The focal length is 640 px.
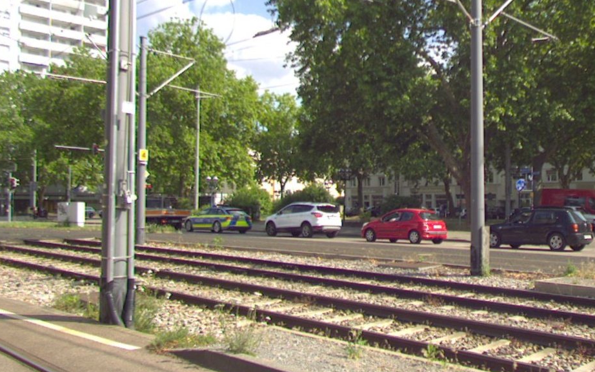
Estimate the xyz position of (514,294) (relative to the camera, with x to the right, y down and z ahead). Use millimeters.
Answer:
(3856, 1884, 11038)

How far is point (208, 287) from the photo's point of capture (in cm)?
1294

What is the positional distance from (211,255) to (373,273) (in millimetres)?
7483

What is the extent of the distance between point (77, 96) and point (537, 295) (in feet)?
202

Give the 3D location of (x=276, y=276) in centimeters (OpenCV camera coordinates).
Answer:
(-46, 207, 1541)

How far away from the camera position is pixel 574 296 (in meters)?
10.9

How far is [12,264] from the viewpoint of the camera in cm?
1903

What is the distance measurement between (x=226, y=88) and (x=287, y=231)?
50317 mm

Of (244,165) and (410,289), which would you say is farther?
(244,165)

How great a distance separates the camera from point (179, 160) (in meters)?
68.9

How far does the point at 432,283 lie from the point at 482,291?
1.12 metres

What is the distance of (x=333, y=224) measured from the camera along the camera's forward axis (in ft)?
101

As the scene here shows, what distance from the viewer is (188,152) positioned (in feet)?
231

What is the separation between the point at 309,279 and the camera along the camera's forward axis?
14.4 meters

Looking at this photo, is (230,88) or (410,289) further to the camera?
(230,88)

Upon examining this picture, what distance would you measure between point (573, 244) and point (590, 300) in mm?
10670

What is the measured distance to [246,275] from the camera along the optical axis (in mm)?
14678

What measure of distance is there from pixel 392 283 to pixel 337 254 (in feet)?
19.4

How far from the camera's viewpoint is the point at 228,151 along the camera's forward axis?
257 ft

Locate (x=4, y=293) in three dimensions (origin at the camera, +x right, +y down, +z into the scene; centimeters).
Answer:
(-519, 188, 1237)

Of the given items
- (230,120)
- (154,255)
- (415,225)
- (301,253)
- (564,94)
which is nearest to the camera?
(301,253)

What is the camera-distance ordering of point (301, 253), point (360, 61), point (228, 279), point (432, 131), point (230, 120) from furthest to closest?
point (230, 120), point (432, 131), point (360, 61), point (301, 253), point (228, 279)

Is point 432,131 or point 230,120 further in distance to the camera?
point 230,120
